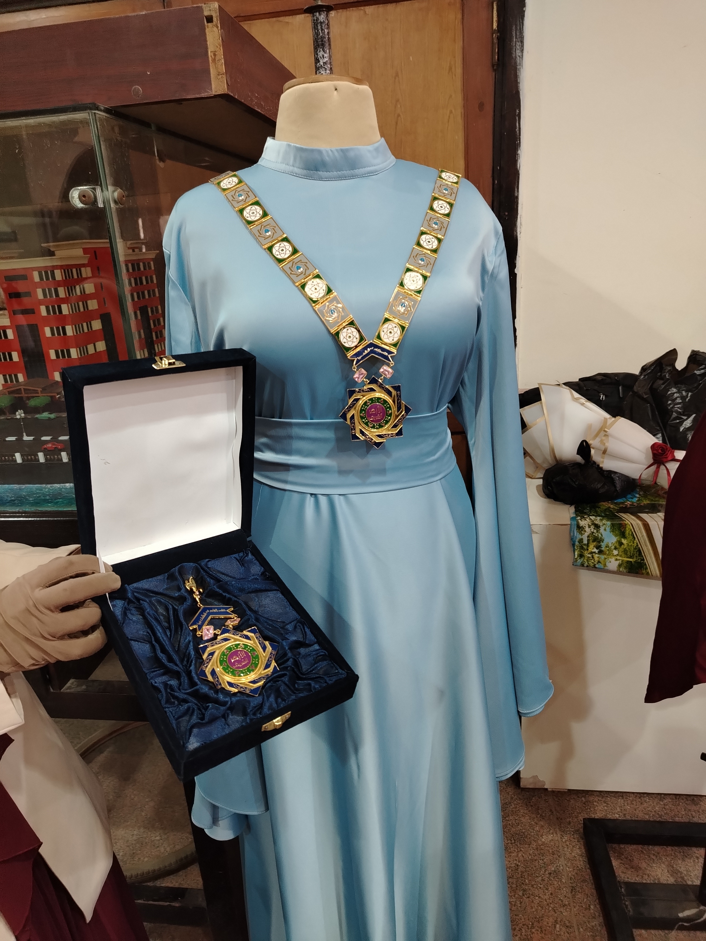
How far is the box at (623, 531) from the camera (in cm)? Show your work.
Endpoints: (570, 526), (663, 526)
True size: about 22.1 cm
Size in the image = 663 - 570 = 93 px
Focal length: about 650 px
Depth = focal length * true size / size in the image = 650 * 22.1 / 93 = 154.5 cm
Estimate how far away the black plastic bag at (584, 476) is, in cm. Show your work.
Endpoints: (542, 479), (637, 479)
True size: about 23.7 cm
Size in the image = 637 - 542 = 95 px
Depth = focal length * true size / size in the image = 650 * 23.7 / 95 = 162.2 cm
